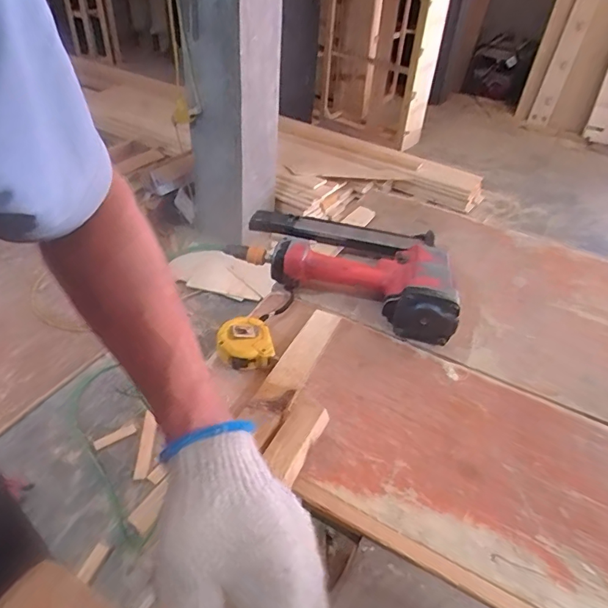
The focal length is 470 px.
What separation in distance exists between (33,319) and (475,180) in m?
2.058

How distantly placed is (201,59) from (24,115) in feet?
5.797

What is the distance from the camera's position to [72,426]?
142.7 cm

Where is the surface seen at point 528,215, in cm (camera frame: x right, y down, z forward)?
(115.5, -45.7, 242.2)

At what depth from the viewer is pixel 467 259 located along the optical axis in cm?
76.9

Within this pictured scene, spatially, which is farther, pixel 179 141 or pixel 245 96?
pixel 179 141

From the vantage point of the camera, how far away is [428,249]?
0.702 metres

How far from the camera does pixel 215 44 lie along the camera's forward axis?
173.0 centimetres

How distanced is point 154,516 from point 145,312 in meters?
1.093

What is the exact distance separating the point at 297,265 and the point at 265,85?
1631mm

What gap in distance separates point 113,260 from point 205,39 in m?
1.677

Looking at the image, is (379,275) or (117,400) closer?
(379,275)

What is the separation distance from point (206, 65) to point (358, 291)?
4.910 ft

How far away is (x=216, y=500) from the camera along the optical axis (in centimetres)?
26.4

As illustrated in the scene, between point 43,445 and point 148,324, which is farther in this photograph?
point 43,445

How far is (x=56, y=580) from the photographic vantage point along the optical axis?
15.63 inches

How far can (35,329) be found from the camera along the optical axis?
1.613m

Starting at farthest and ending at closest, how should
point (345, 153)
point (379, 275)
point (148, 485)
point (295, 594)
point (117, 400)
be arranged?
1. point (345, 153)
2. point (117, 400)
3. point (148, 485)
4. point (379, 275)
5. point (295, 594)

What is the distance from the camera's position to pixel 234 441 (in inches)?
11.29

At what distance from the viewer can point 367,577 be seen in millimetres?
410

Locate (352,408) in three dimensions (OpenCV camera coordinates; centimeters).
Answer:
(5.6, 12.0, 54.0)

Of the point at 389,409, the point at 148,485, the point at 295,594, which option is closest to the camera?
the point at 295,594

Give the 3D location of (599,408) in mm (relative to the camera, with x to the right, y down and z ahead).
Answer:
(354, 126, 564)
